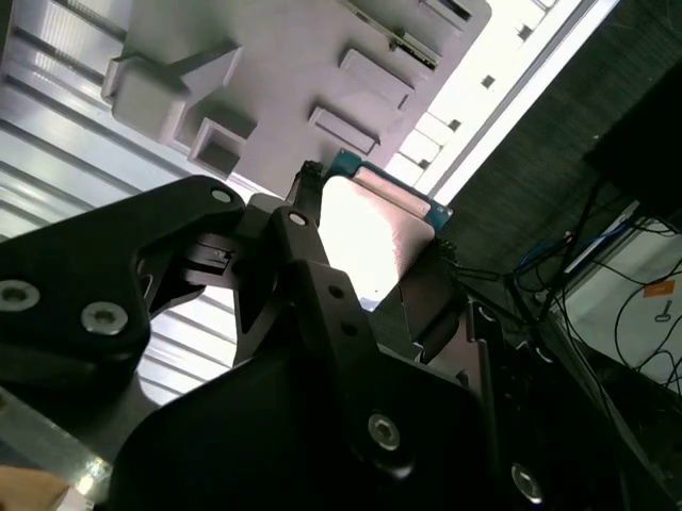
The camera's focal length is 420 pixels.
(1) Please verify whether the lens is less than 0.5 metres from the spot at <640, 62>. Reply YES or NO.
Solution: NO.
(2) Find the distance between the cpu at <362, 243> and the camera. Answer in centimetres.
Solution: 14.8 centimetres.
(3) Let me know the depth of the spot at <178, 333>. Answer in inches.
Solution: 18.5 inches.
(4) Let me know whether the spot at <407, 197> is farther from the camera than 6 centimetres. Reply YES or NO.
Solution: YES.
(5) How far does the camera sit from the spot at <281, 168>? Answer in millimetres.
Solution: 358 millimetres.
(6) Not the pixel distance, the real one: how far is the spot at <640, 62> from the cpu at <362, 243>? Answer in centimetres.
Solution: 127.8 centimetres.
